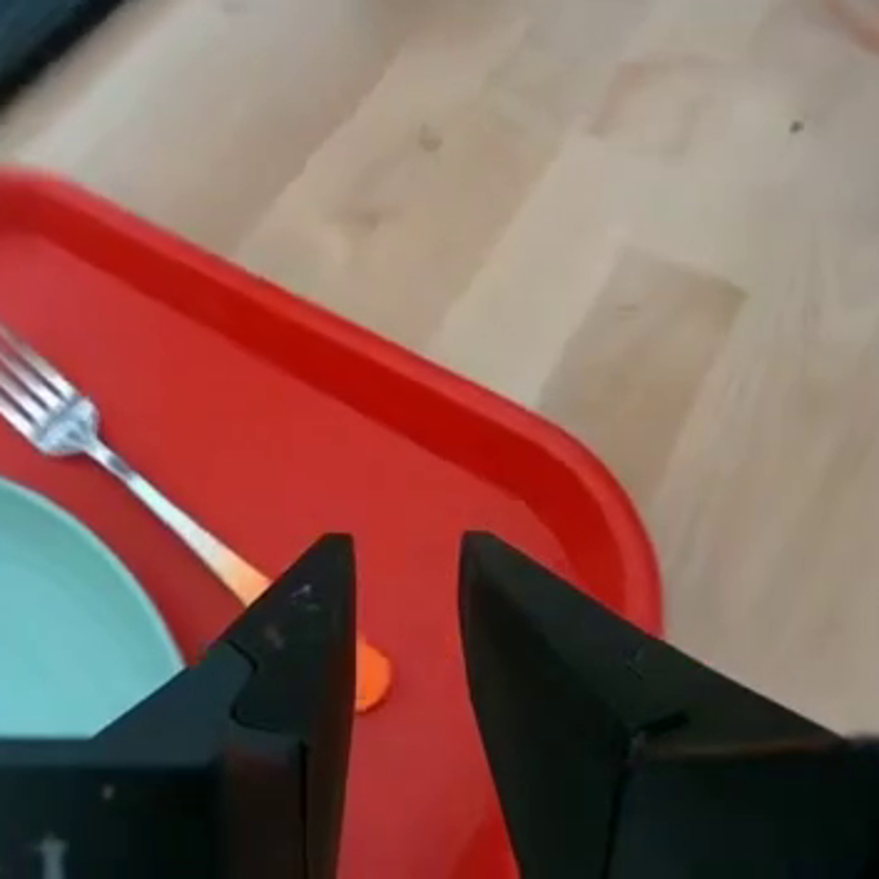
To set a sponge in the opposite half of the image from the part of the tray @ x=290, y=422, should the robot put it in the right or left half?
Right
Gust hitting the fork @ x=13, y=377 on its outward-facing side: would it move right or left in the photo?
Right
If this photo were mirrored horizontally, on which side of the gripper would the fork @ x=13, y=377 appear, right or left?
Right
